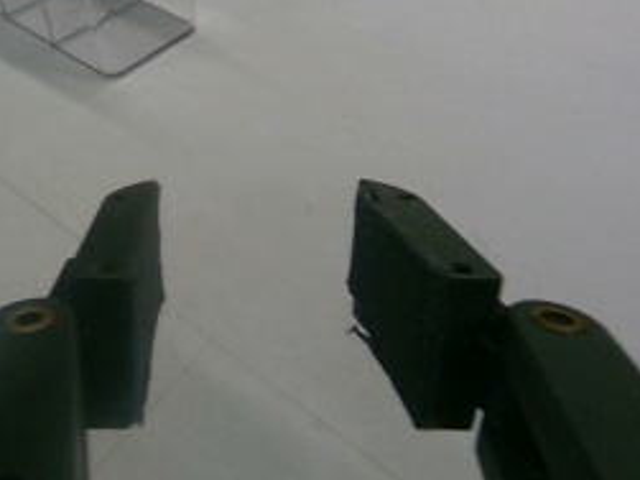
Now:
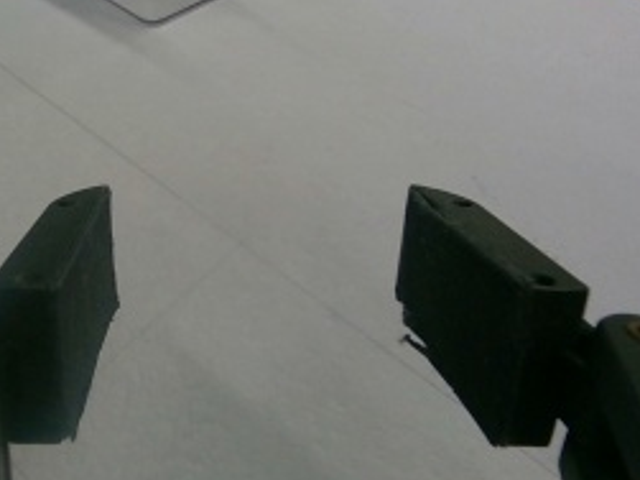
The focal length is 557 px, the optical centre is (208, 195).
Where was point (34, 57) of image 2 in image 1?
out of view
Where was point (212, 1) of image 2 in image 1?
[178, 43]
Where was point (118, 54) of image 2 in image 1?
[77, 116]
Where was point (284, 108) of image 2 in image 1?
[259, 164]
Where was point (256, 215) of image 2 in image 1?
[231, 301]
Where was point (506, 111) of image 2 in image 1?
[506, 143]
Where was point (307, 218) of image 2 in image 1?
[288, 299]
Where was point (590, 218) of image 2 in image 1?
[610, 269]
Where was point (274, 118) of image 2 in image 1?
[248, 177]
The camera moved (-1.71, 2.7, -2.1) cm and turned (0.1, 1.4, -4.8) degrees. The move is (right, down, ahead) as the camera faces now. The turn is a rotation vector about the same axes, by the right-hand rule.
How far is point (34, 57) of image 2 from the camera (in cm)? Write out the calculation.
Match in image 1: out of view, so can't triangulate
Estimated depth ≈ 25.2 cm
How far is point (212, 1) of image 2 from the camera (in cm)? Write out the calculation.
Match in image 1: (178, 43)
Lens distortion: small
Corrected for the turn = (178, 43) rotated by (-0.1, -1.4, 4.8) degrees = (177, 41)
Disparity in y = 41 - 1 = 40 px
Pixels from centre = 41 - 195 = -154 px
Depth = (focal length × move down - pixels from centre × move ahead) / disparity = (557 × 2.7 - (-154) × (-2.1)) / 40 = (1503.9 - 323.4) / 40 = 1180.5 / 40 = 29.5 cm
